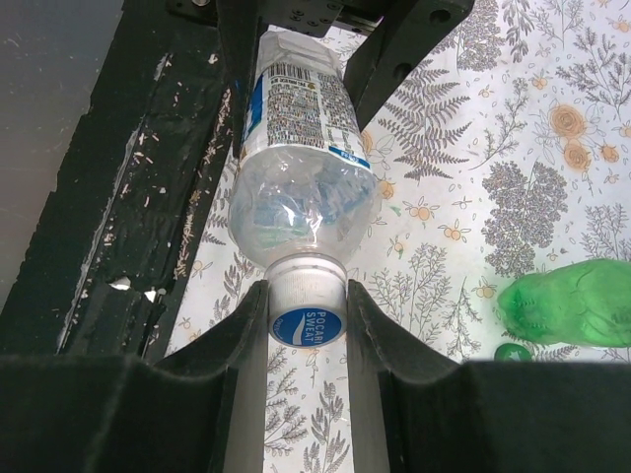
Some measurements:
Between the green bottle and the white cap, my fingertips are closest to the white cap.
